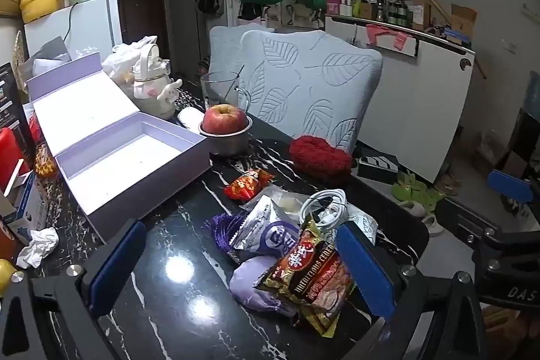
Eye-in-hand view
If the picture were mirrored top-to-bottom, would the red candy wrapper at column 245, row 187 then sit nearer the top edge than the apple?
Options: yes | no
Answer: yes
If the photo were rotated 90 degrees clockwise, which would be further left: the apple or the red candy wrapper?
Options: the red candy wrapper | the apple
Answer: the red candy wrapper
